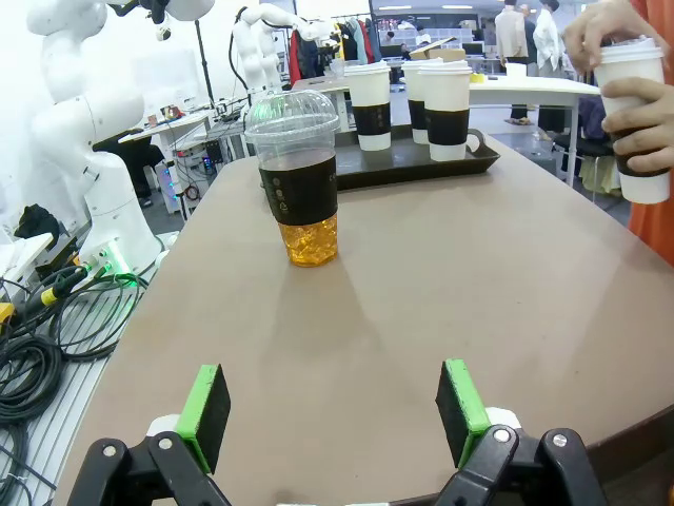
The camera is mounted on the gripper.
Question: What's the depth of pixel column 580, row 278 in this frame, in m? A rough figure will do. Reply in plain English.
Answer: From the lens, pixel column 580, row 278 is about 0.32 meters away.

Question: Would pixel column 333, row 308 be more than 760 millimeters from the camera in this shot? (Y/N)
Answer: N.

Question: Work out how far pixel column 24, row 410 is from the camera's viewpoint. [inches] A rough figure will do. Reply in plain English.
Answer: Pixel column 24, row 410 appears at a camera distance of 16 inches.

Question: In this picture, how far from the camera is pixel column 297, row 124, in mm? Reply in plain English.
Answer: The camera is separated from pixel column 297, row 124 by 320 millimeters.

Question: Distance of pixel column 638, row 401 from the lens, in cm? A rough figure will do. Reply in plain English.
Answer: The distance between the lens and pixel column 638, row 401 is 19 centimeters.

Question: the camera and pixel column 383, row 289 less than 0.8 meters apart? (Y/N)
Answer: Y.

